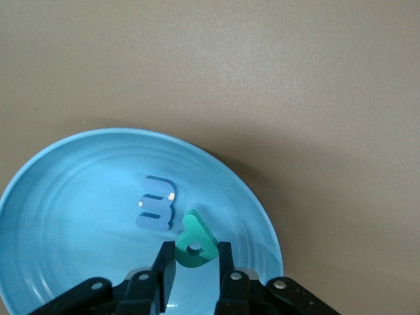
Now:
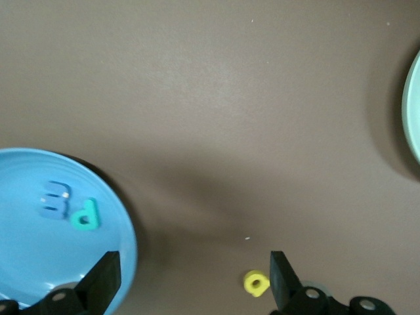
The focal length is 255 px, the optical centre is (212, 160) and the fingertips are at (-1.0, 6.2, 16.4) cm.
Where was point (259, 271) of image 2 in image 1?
out of view
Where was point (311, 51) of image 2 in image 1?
out of view
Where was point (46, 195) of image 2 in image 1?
[145, 197]
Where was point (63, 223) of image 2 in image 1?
[167, 236]
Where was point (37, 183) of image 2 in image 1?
[131, 179]
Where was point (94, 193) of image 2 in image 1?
[211, 194]
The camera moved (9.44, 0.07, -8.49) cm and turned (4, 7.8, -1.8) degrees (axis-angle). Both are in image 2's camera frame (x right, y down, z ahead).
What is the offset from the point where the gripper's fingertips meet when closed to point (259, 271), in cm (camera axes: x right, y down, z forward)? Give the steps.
Match in image 1: out of view, so can't triangulate
Depth by eye ≈ 28.3 cm
Right of the camera = (x - centre x) · depth / focal length = (259 - 212) · 28.3 / 255 = 5.2 cm
Down from the camera = (y - centre y) · depth / focal length = (271 - 160) · 28.3 / 255 = 12.3 cm
From the fingertips = (right, down, depth) - fingertips = (5.2, 12.3, 28.3) - (-1.0, 6.2, 16.4) = (6.2, 6.1, 11.9) cm
Between the fingers? no
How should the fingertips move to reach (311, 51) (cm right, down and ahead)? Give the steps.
Match in image 1: out of view, so can't triangulate
Depth by eye ≈ 25.1 cm
Right of the camera ≈ 9.9 cm
Down from the camera ≈ -10.8 cm
From the fingertips = (right, down, depth) - fingertips = (9.9, -10.8, 25.1) - (-1.0, 6.2, 16.4) = (10.9, -17.0, 8.7) cm
Between the fingers? no
